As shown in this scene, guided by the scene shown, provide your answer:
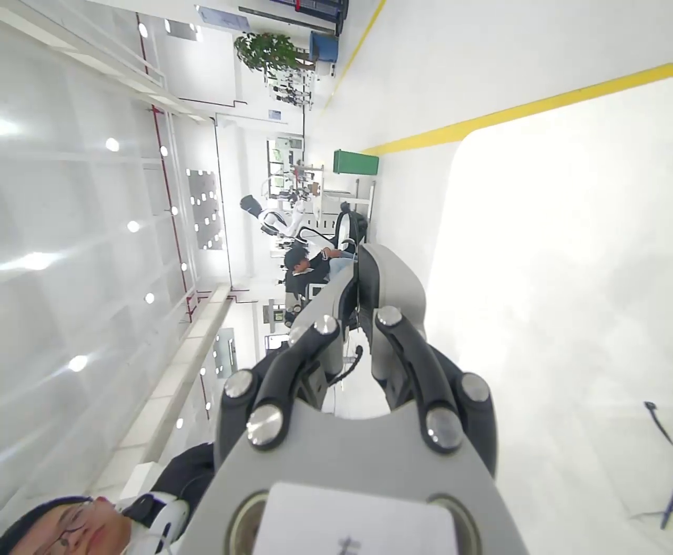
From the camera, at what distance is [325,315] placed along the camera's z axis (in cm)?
9.7

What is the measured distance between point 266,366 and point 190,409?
8.558 meters

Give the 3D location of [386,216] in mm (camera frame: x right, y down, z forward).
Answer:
(308, -437, 2405)

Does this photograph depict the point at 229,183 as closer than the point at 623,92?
No

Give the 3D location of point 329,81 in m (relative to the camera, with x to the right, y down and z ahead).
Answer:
(-0.575, -3.773, 4.944)

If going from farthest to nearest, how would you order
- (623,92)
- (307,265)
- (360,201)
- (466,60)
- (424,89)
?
(360,201) > (307,265) > (424,89) > (466,60) > (623,92)

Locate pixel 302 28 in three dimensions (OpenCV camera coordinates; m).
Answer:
(-0.969, -4.147, 4.210)

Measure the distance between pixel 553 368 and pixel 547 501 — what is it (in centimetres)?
16.2

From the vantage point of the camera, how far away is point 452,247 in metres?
0.445

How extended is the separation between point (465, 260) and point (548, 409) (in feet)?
0.737

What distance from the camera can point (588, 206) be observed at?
0.246 metres

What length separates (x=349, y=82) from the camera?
3.700m

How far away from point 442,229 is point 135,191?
7.051 metres

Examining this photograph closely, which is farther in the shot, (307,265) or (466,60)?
(307,265)

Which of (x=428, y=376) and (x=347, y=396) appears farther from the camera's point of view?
(x=347, y=396)

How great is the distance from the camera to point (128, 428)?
16.037ft

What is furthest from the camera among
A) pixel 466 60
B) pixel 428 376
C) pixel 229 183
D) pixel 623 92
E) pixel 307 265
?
pixel 229 183

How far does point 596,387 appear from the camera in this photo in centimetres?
23.8

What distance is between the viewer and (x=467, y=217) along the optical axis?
0.409m

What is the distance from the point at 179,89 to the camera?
587.8cm

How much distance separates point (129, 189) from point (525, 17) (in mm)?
6912

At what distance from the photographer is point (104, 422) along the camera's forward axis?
4.411 meters

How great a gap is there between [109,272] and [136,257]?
0.681 m
